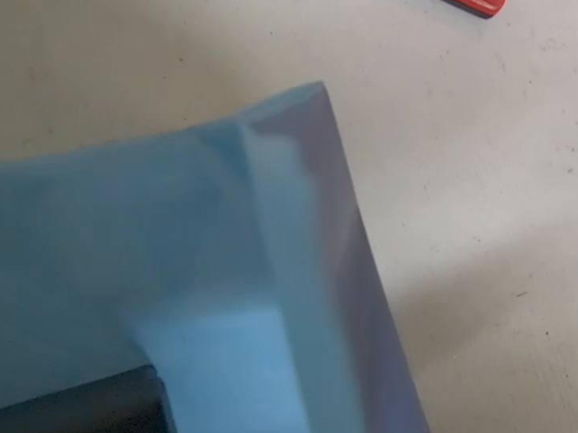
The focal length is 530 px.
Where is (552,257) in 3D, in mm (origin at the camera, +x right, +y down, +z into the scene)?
(122, 17, 228)

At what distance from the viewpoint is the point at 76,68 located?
0.201 m

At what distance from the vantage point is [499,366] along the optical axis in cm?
21.8

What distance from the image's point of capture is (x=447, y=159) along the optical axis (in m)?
0.222

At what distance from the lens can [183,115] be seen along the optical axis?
8.07 inches

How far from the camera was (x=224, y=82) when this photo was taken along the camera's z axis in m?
0.209

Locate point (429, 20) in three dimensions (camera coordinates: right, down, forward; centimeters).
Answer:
(6.0, -7.8, 22.7)

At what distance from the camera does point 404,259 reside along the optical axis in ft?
0.702

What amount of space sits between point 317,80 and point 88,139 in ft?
0.252

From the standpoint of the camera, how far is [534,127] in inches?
9.17

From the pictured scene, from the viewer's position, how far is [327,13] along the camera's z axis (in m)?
0.219

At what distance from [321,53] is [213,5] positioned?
3.8cm

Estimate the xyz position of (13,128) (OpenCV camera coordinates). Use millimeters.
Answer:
(-75, -23, 196)

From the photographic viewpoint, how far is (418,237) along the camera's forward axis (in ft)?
0.709
